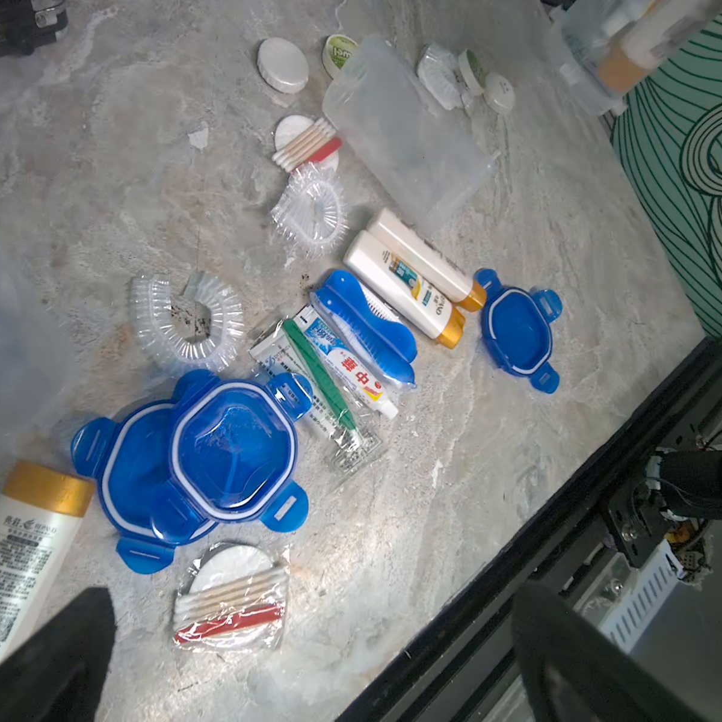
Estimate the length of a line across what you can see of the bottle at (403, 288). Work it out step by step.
Real span ≈ 11.8 cm
Edge pixels: (352, 244), (459, 337)
Span in the image = √((459 − 352)² + (337 − 244)²) = 142 px
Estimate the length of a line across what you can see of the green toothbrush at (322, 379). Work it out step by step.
Real span ≈ 9.4 cm
Edge pixels: (286, 318), (353, 431)
Span in the image = √((353 − 286)² + (431 − 318)²) = 131 px
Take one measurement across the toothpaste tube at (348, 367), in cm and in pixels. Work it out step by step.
Real span ≈ 10.7 cm
Edge pixels: (299, 313), (393, 417)
Span in the image = √((393 − 299)² + (417 − 313)²) = 140 px
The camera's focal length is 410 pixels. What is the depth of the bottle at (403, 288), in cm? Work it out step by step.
Depth = focal length × real span ÷ span in the image = 410 × 11.8 ÷ 142 = 34.1 cm
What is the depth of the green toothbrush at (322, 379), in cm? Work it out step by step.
Depth = focal length × real span ÷ span in the image = 410 × 9.4 ÷ 131 = 29.4 cm
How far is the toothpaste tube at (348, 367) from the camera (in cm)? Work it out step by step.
Depth = focal length × real span ÷ span in the image = 410 × 10.7 ÷ 140 = 31.3 cm
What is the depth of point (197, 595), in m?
0.254
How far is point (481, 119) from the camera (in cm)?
45.7
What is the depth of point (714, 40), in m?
0.504
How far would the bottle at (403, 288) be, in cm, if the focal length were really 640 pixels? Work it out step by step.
Depth = focal length × real span ÷ span in the image = 640 × 11.8 ÷ 142 = 53.2 cm
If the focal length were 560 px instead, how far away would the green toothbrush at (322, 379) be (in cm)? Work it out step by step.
Depth = focal length × real span ÷ span in the image = 560 × 9.4 ÷ 131 = 40.2 cm
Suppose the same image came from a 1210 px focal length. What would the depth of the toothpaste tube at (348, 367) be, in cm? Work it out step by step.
Depth = focal length × real span ÷ span in the image = 1210 × 10.7 ÷ 140 = 92.5 cm
